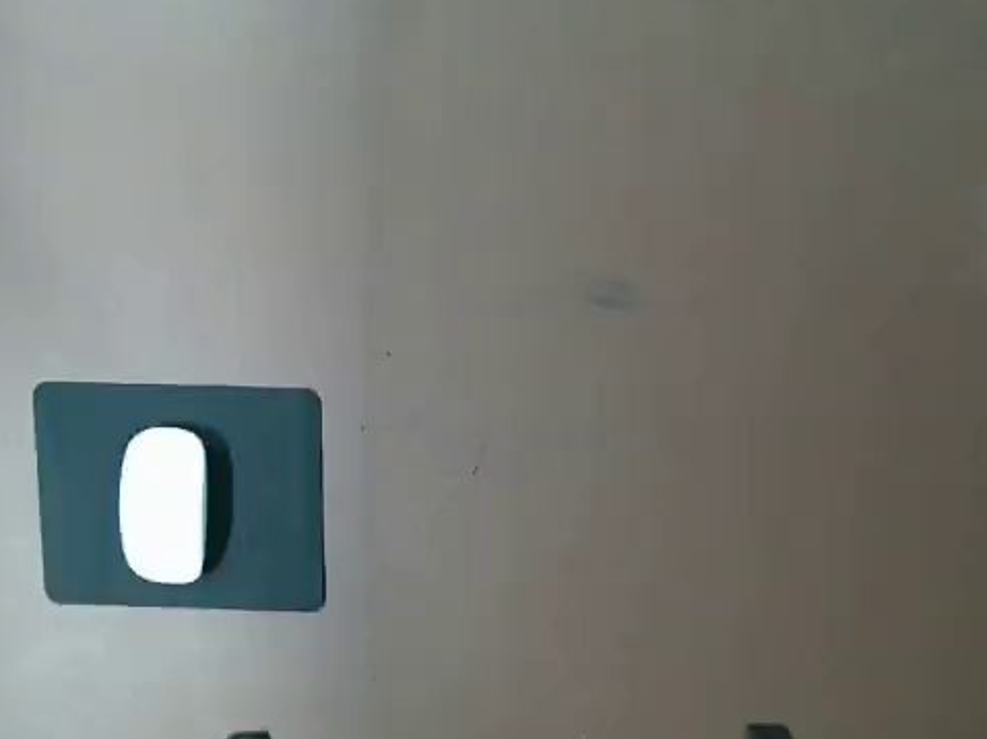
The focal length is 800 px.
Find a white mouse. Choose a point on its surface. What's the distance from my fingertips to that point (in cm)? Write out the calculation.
Where the fingertips would meet: at (516, 733), depth: about 15.6 cm
White mouse: at (166, 465), depth: about 55.7 cm
Forward = object depth - fingertip depth = 55.7 - 15.6 = 40.1 cm
Right of the fingertips: about -26.7 cm
Down from the fingertips: about -4.6 cm
Straight-line distance = sqrt(forward^2 + right^2 + down^2) = sqrt(40.1^2 + (-26.7)^2 + (-4.6)^2) = 48.4 cm
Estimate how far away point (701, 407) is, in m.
0.56
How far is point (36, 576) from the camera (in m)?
0.58
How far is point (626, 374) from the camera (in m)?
0.56
